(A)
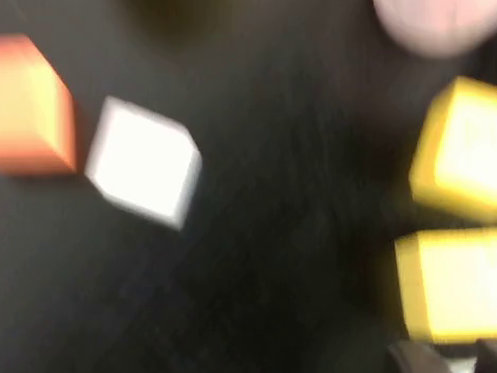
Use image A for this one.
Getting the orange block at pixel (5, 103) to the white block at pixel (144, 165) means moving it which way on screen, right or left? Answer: right
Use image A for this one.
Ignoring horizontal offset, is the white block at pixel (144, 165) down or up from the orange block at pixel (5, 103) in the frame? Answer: down
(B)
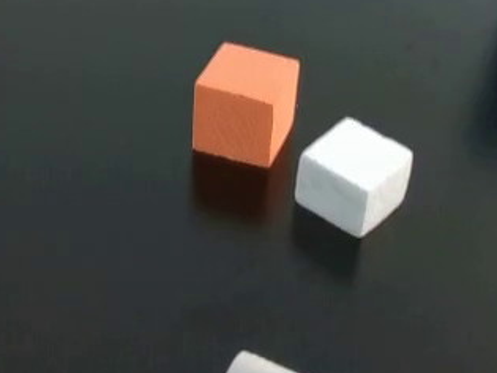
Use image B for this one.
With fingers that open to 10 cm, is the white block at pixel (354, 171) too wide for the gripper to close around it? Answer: no
